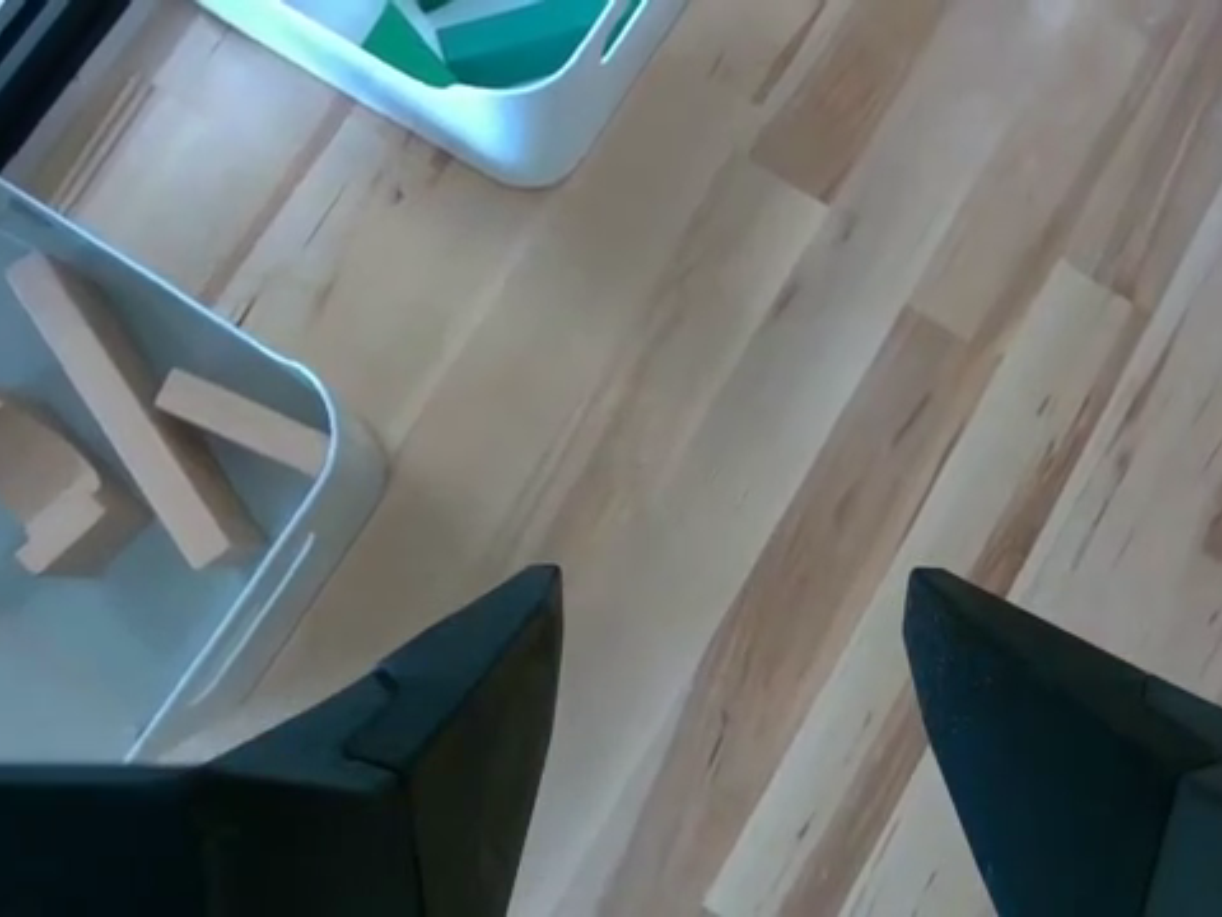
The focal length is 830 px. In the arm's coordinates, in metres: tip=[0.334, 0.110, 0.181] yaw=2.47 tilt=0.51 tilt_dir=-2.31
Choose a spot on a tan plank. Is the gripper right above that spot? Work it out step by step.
Tan plank: pixel (787, 874)
Spot straight below the gripper: (681, 602)
Offset right in the picture ≈ 0.039 m
Offset up in the picture ≈ -0.097 m
Picture right, in the arm's axes = (cos(yaw), sin(yaw)) = (cos(2.47), sin(2.47)) = (-0.783, 0.622)
Picture up, in the arm's axes = (-sin(yaw), cos(yaw)) = (-0.622, -0.783)
Move = offset right × picture right + offset up × picture up = 0.039 × (-0.783, 0.622) + (-0.097) × (-0.622, -0.783) = (0.030, 0.100) m
Target = tip + move = (0.334, 0.110) + (0.030, 0.100) = (0.364, 0.210) m
Length of the move = √(0.030² + 0.100²) = 0.104 m
Lined up (within 0.02 m)? 0.104 ≥ 0.02, so no
